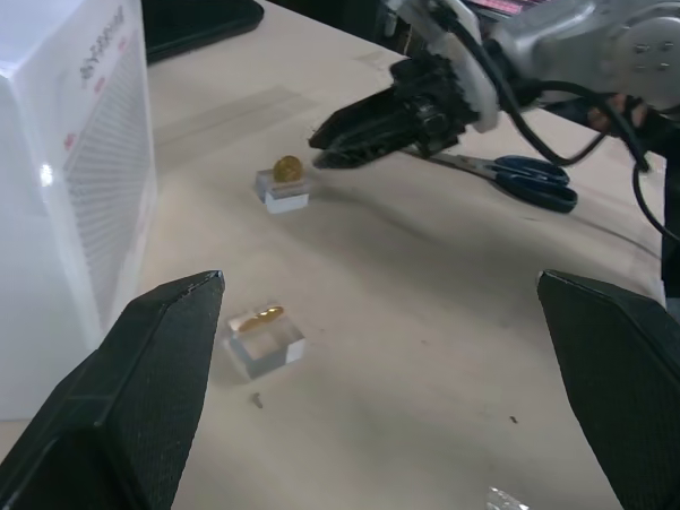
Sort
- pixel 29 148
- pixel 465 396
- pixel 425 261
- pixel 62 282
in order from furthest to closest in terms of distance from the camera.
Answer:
1. pixel 425 261
2. pixel 465 396
3. pixel 62 282
4. pixel 29 148

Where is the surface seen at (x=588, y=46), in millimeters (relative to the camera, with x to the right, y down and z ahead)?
(143, -119, 255)

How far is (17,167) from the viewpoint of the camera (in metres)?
0.114

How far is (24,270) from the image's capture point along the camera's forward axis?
0.137 meters

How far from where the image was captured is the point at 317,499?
17.7 cm

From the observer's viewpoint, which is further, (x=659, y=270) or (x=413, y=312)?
(x=659, y=270)

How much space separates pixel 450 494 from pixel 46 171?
190 millimetres

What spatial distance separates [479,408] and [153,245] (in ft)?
0.666

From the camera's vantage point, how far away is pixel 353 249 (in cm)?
30.0

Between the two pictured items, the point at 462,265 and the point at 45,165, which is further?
the point at 462,265

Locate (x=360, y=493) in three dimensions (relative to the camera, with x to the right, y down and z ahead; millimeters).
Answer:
(9, 99, 183)

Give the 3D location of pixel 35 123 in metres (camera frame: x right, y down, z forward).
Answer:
(-0.074, -0.032, 0.109)

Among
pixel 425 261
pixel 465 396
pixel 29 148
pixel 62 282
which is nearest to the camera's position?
pixel 29 148

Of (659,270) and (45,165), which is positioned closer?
(45,165)

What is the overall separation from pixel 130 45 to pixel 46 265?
12.9 cm

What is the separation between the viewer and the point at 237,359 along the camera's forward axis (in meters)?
0.219

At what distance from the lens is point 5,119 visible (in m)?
0.105

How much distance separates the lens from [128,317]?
72mm

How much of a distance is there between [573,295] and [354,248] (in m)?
0.217

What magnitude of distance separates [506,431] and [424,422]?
4.1 centimetres

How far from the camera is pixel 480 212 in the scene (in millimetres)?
364

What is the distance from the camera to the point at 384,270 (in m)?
0.288

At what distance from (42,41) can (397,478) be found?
7.81 inches
